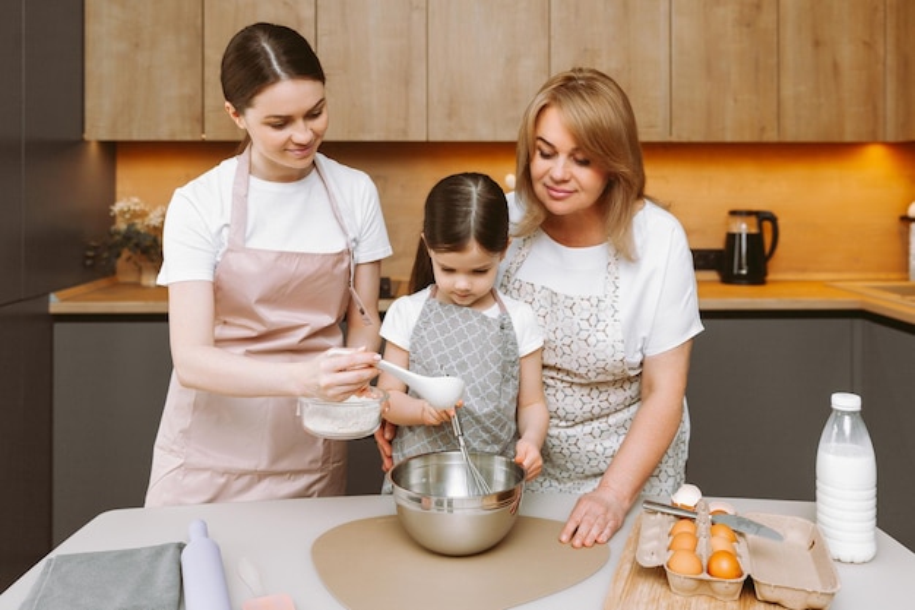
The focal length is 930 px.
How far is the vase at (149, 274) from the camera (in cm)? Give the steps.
Edge pixels: (148, 261), (149, 287)
Actual size across the view ≈ 8.7 cm
Size in the image = √((149 - 148)² + (287 - 261)²) = 26 px
Depth = focal length × actual size / size in the image = 930 × 8.7 / 26 = 311.2 cm
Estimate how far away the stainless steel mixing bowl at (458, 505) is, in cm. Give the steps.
Edge pixels: (392, 491), (523, 491)
Actual size across the view ≈ 15.9 cm
Size in the image = 523 - 392 = 131 px
Depth = focal length × actual size / size in the image = 930 × 15.9 / 131 = 112.9 cm
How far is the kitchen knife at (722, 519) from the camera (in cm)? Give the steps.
Edge pixels: (643, 502), (782, 536)
Actual size across the view ≈ 17.6 cm
Size in the image = √((782 - 643)² + (536 - 502)²) = 143 px
Depth = focal length × actual size / size in the image = 930 × 17.6 / 143 = 114.5 cm
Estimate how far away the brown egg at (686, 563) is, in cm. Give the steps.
Edge pixels: (666, 563), (702, 563)
Actual size across the view ≈ 3.9 cm
Size in the image = 702 - 666 = 36 px
Depth = focal length × actual size / size in the image = 930 × 3.9 / 36 = 100.8 cm
